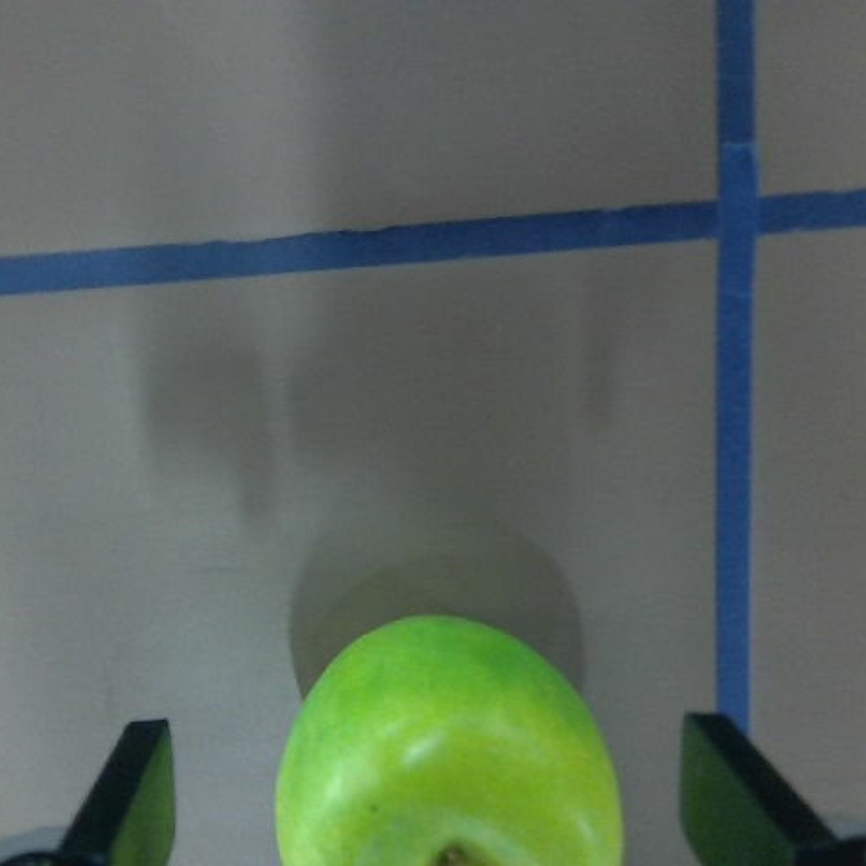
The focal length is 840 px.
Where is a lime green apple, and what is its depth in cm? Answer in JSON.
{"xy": [442, 749], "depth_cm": 18.5}
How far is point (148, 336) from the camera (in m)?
0.219
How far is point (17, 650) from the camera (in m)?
0.236
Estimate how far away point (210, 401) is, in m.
0.223
